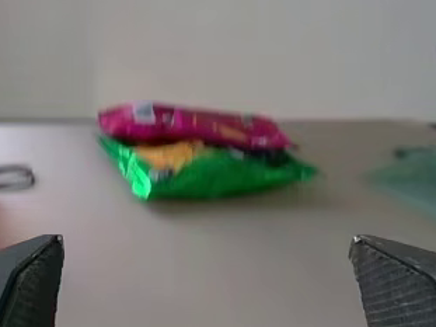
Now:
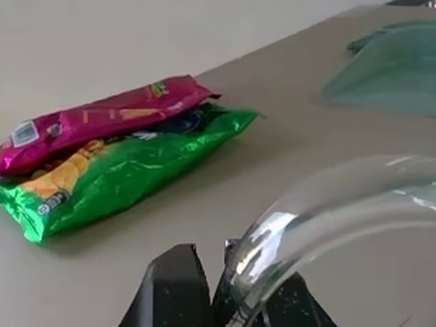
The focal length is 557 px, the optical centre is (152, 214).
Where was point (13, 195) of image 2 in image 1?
[126, 156]
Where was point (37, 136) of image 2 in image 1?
[153, 119]
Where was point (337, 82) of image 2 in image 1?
[380, 173]
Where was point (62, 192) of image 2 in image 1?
[170, 169]
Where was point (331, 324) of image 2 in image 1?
on the gripper
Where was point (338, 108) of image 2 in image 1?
[374, 193]
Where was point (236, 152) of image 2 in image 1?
[292, 192]
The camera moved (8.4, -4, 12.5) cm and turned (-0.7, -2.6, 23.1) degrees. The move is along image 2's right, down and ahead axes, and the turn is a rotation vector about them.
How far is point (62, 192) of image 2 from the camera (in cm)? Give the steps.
Match in image 1: (170, 169)
Lens distortion: small
With the camera's turn undone = (170, 169) rotated by (0.7, 2.6, -23.1) degrees = (174, 154)
Disparity in x = 174 - 62 = 112 px
Pixels from centre = 174 - 152 = 22 px
Depth = (focal length * move right - pixels from centre * move ahead) / disparity = (557 * 8.4 - 22 * 12.5) / 112 = (4678.8 - 275) / 112 = 4403.8 / 112 = 39.3 cm
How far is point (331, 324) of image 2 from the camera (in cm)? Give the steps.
Match in image 1: it moves with the camera, so can't triangulate
Depth ≈ 7.2 cm
